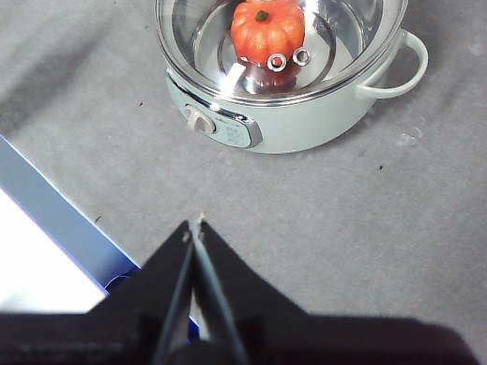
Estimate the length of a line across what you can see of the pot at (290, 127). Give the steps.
True size ≈ 22.0 cm
Edges: (159, 47), (400, 24)
Size in pixels = √((400 - 159)² + (47 - 24)²) = 242 px
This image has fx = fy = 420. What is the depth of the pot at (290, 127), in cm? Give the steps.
Depth = focal length · true size / size in pixels = 420 · 22.0 / 242 = 38.2 cm
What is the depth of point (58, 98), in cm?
58.9
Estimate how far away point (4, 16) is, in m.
0.668
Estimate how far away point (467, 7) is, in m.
0.514
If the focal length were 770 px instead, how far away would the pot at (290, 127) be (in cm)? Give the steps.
Depth = focal length · true size / size in pixels = 770 · 22.0 / 242 = 70.0 cm
